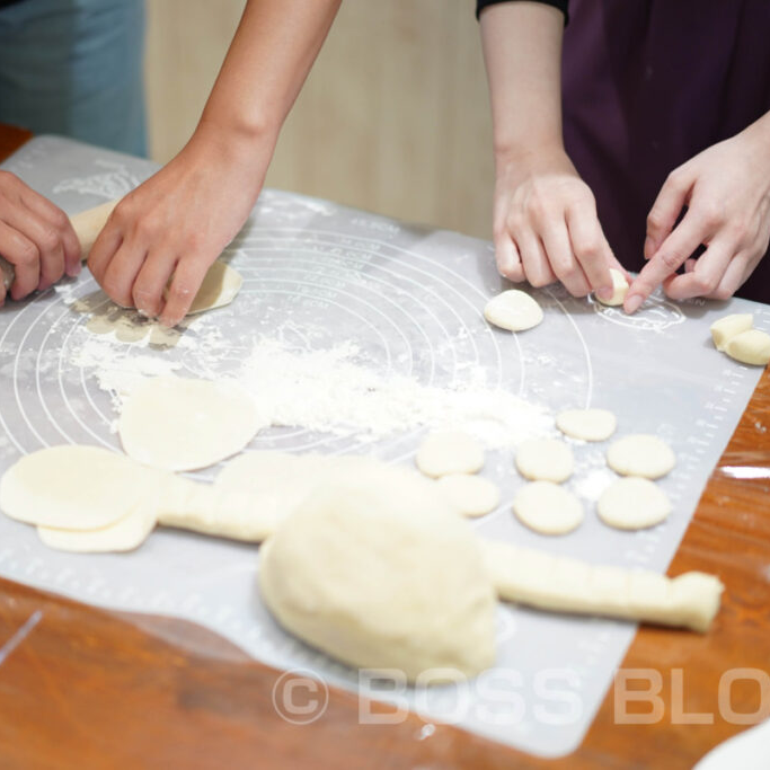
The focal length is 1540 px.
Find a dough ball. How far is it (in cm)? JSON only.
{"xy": [383, 577], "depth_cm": 86.1}
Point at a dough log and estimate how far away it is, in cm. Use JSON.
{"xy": [602, 589], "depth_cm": 88.9}
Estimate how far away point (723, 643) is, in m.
0.883
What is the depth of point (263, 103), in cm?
111.9
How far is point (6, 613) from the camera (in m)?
0.891
